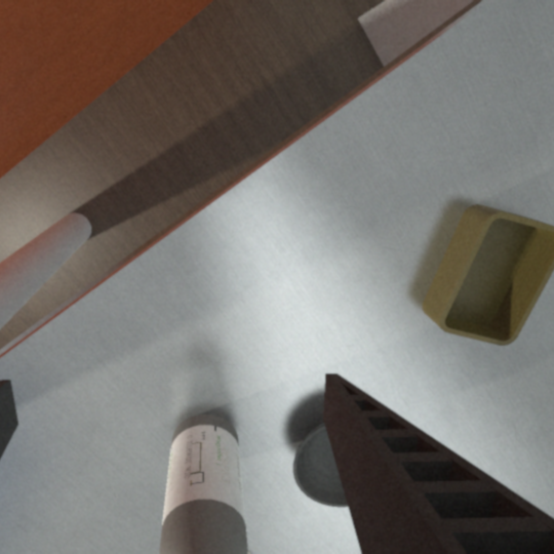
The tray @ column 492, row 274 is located 34.0 centimeters from the end effector's fingertips.
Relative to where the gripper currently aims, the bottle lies 0.3 centimeters right and 17.9 centimeters down.
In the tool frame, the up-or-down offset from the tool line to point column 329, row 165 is 4.2 centimeters up.
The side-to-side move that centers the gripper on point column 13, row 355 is 16.0 centimeters left.
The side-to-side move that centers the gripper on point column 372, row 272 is 13.6 centimeters right.
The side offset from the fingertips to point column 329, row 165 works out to 9.4 centimeters right.
